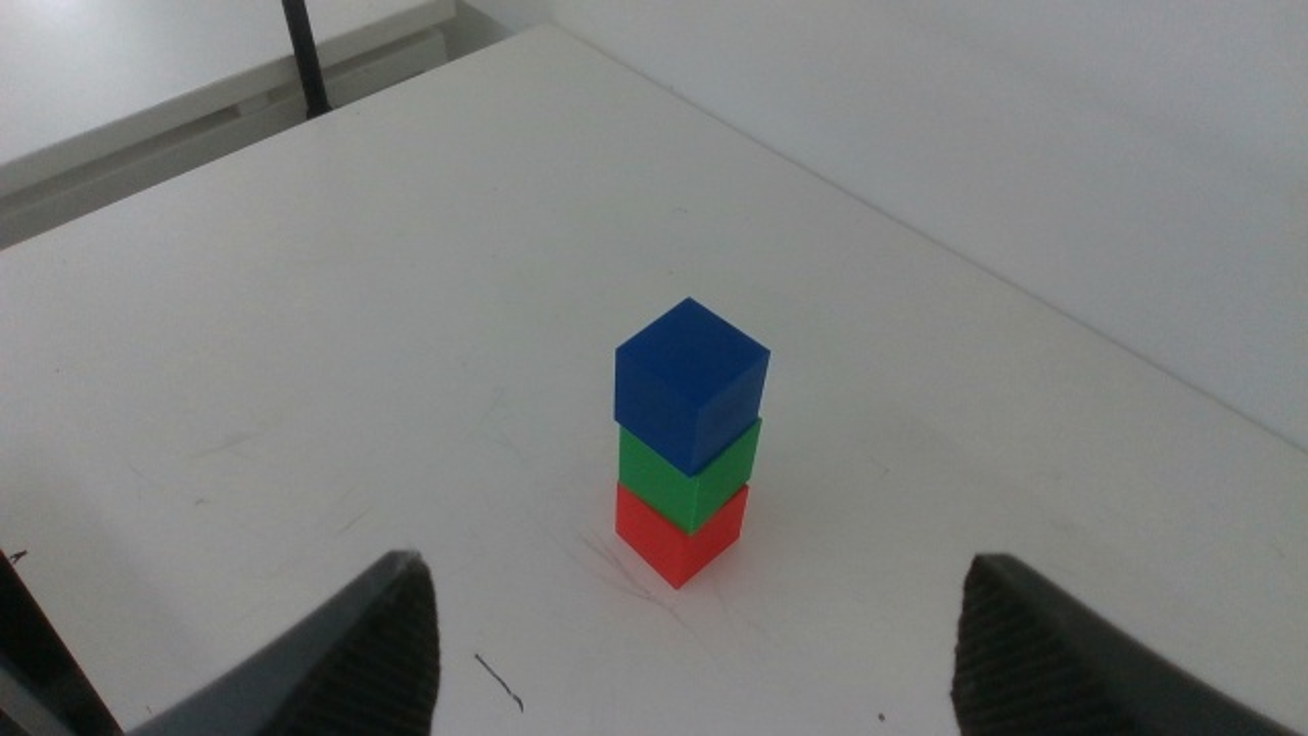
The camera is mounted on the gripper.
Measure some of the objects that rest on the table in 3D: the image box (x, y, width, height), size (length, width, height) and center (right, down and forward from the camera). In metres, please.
red cube: [615, 482, 133, 107], [0.066, 0.037, 0.049], [0.014, 0.094, 0.495] m

